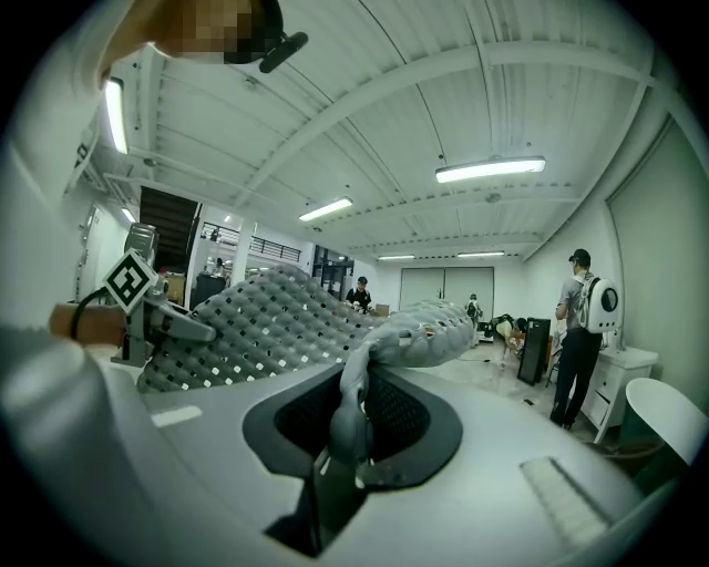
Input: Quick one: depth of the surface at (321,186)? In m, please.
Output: 2.389 m
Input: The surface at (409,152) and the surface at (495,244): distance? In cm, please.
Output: 301.7 cm
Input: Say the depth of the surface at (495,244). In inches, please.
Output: 121.1 in
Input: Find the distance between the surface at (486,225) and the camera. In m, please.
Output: 2.779 m
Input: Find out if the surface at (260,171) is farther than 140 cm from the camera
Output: Yes
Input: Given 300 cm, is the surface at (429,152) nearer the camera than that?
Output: Yes
